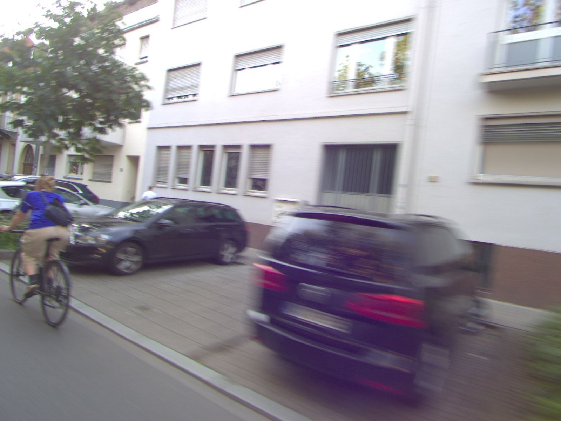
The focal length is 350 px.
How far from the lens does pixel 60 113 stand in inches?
327

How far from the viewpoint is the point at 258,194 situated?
39.6 ft

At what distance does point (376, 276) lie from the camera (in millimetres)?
3125

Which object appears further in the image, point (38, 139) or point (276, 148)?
point (276, 148)

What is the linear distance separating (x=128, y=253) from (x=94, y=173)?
1438cm

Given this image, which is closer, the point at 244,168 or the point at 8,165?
the point at 244,168

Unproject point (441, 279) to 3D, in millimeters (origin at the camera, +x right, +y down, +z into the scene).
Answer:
(1457, 603, 3056)

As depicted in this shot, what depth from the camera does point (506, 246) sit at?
7.33 m

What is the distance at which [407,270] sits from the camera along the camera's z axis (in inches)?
105

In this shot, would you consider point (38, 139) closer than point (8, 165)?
Yes

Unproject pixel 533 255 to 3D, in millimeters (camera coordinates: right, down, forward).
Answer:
(5330, 923, 7040)

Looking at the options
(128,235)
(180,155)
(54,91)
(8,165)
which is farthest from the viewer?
(8,165)

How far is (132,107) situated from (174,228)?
351 cm

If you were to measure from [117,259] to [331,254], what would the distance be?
4.42 metres

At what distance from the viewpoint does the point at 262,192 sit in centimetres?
1192

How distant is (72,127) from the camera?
955cm

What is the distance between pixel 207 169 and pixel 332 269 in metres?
16.1

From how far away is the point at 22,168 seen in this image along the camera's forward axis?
981 inches

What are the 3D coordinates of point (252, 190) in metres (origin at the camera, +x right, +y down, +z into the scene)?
(-1.00, -0.68, 12.46)

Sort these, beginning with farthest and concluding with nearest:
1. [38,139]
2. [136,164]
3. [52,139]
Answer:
[136,164] > [52,139] > [38,139]

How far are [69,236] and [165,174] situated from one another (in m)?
11.7

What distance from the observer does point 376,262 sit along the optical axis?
2.93 metres

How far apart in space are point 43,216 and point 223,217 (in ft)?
15.8
